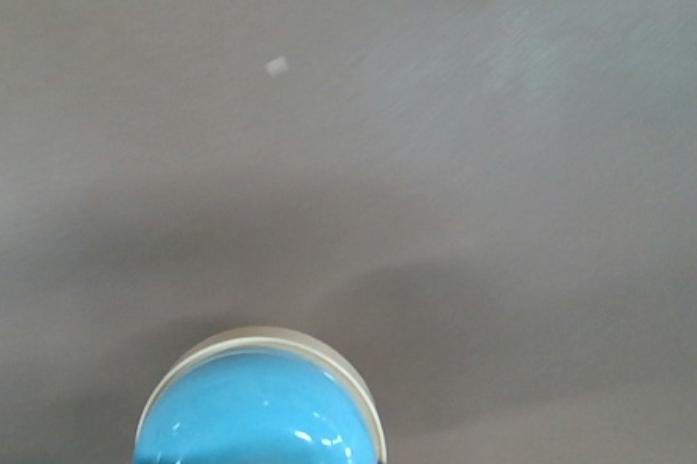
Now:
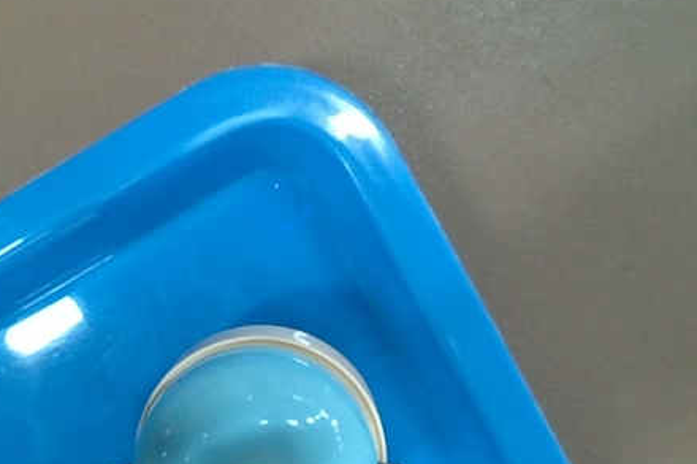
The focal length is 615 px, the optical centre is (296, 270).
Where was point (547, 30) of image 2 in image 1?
[33, 394]
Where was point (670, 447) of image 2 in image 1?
out of view
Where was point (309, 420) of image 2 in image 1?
moved
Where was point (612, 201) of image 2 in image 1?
out of view
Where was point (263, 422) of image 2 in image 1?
moved
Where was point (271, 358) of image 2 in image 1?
moved
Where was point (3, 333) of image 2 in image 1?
out of view
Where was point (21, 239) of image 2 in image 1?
out of view
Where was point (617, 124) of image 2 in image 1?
out of view
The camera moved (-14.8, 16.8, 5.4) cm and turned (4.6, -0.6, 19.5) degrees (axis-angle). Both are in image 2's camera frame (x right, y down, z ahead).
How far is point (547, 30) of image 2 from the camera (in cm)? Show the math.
In image 1: (33, 394)
Lens distortion: small
With the camera's turn undone = (33, 394) rotated by (-4.6, 0.6, -19.5) degrees = (100, 527)
Parallax in y = 527 − 30 = 497 px
Pixels from centre = 527 − 270 = 257 px
Depth = (focal length × move down − pixels from centre × move ahead) ÷ parallax = (615 × 16.8 − 257 × 5.4) ÷ 497 = (10332 − 1387.8) ÷ 497 = 8944.2 ÷ 497 = 18.0 cm
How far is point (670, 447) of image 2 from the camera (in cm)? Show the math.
In image 1: out of view, so can't triangulate
Depth ≈ 19.1 cm
